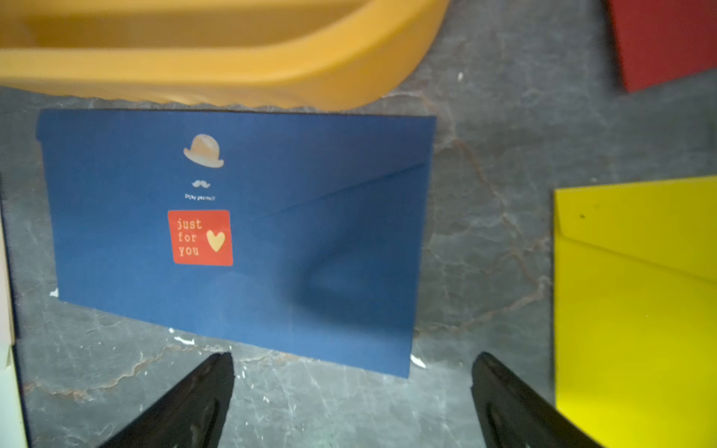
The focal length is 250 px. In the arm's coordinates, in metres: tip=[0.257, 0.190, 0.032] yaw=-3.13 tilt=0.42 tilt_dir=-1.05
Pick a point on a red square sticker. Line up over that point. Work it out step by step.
Red square sticker: at (200, 229)
Where the gripper would land: (365, 331)
Gap right in the image: about -0.088 m
Gap up in the image: about 0.044 m
Image right, in the arm's axes = (cos(yaw), sin(yaw)) = (cos(-3.13), sin(-3.13)) = (-1.000, -0.012)
Image up, in the arm's axes = (-sin(yaw), cos(yaw)) = (0.012, -1.000)
Move = gap right * image right + gap up * image up = -0.088 * (-1.000, -0.012) + 0.044 * (0.012, -1.000) = (0.089, -0.043) m
New position = tip + move = (0.257, 0.190) + (0.089, -0.043) = (0.346, 0.147) m
Distance to move = sqrt(0.089^2 + (-0.043)^2) = 0.099 m
Lined up to begin with (within 0.02 m)? 0.099 >= 0.02, so no
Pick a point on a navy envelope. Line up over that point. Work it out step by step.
Navy envelope: at (319, 182)
Where the gripper would land: (365, 331)
Gap right in the image: about -0.021 m
Gap up in the image: about 0.066 m
Image right, in the arm's axes = (cos(yaw), sin(yaw)) = (cos(-3.13), sin(-3.13)) = (-1.000, -0.012)
Image up, in the arm's axes = (-sin(yaw), cos(yaw)) = (0.012, -1.000)
Move = gap right * image right + gap up * image up = -0.021 * (-1.000, -0.012) + 0.066 * (0.012, -1.000) = (0.022, -0.066) m
New position = tip + move = (0.257, 0.190) + (0.022, -0.066) = (0.279, 0.124) m
Distance to move = sqrt(0.022^2 + (-0.066)^2) = 0.070 m
Lined up to begin with (within 0.02 m)? 0.070 >= 0.02, so no
